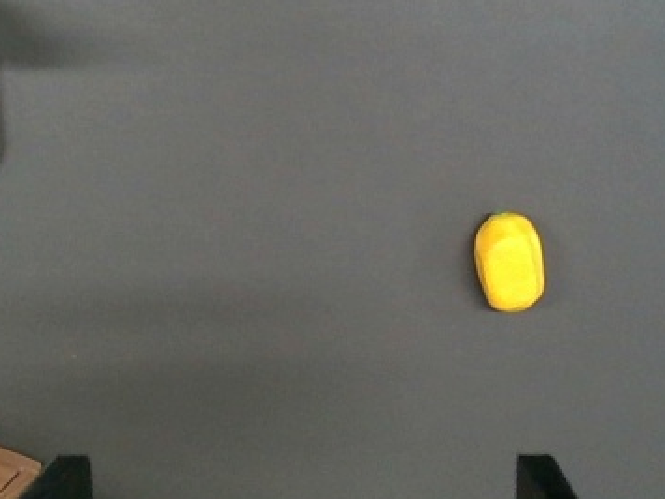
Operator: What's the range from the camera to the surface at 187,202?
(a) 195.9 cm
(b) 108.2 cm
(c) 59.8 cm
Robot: c
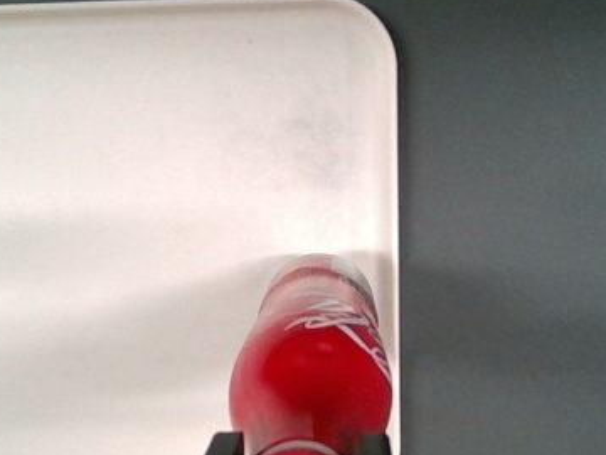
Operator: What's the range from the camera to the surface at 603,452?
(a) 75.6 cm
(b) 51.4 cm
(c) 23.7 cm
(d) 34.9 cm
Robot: d
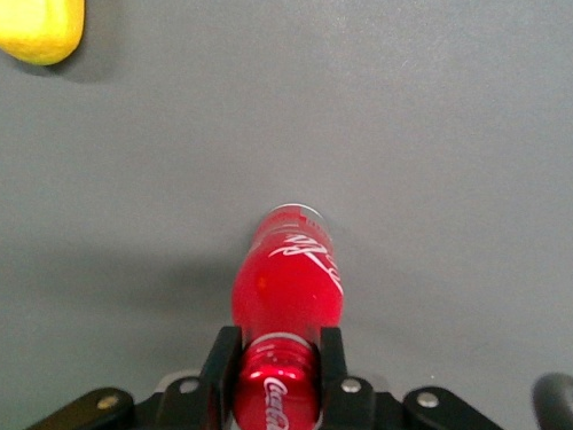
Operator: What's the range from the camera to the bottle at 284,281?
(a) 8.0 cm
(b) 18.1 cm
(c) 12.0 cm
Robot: b
